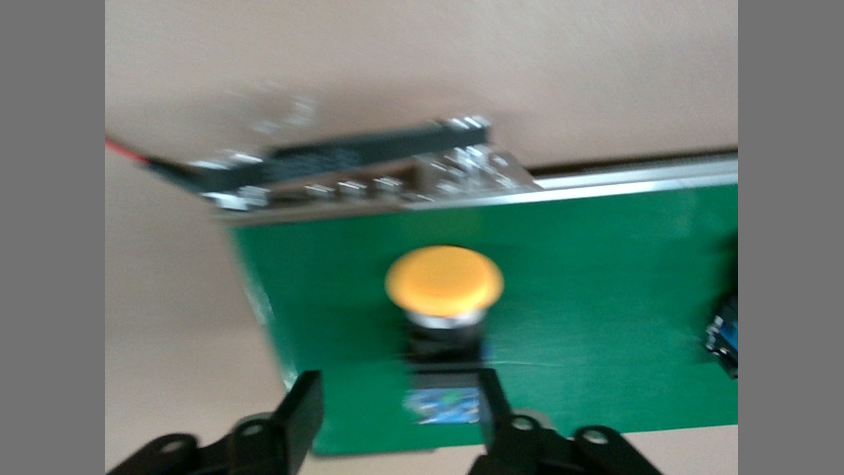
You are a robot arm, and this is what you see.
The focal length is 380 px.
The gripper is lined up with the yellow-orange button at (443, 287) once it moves 1.8 cm right and 4.4 cm up.
